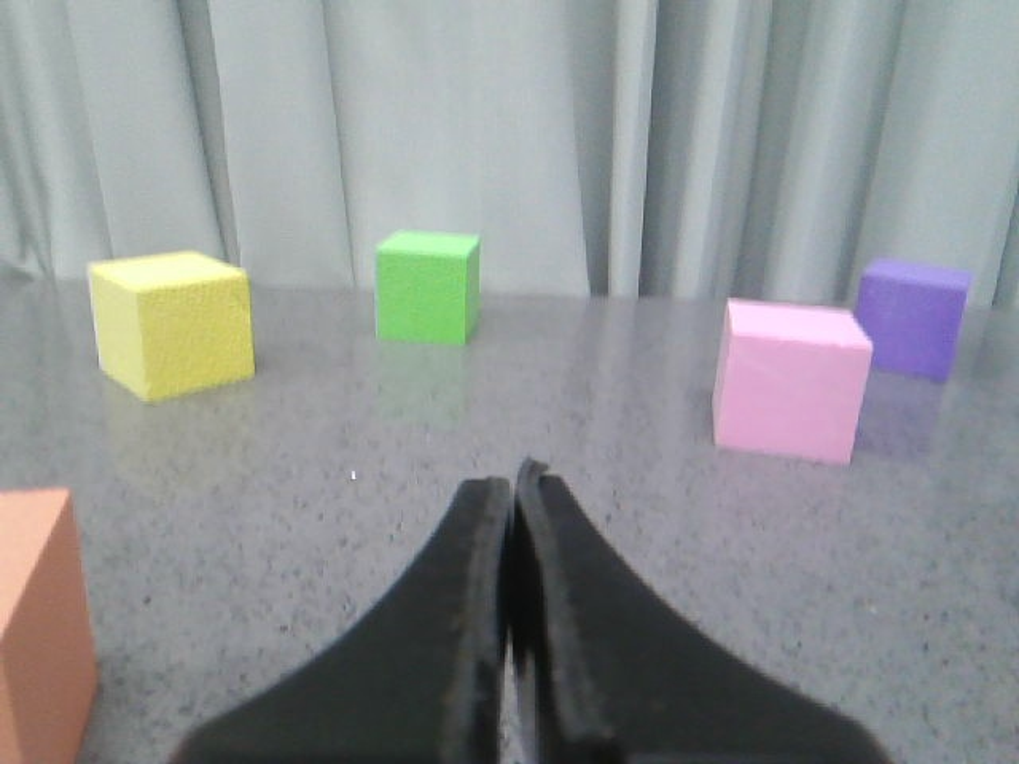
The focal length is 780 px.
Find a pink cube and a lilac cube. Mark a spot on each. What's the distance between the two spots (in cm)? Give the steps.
Pink cube: at (793, 362), depth ≈ 36.6 cm
Lilac cube: at (911, 303), depth ≈ 49.1 cm
Offset across the image ≈ 12.3 cm
Depth offset = 49.1 − 36.6 = 12.5 cm
Distance = √(offset across the image² + depth offset²) = √(12.3² + 12.5²) = 17.5 cm
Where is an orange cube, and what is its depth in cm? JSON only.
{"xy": [48, 651], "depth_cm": 17.8}
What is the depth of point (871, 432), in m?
0.413
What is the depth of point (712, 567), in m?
0.290
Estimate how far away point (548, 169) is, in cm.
62.1
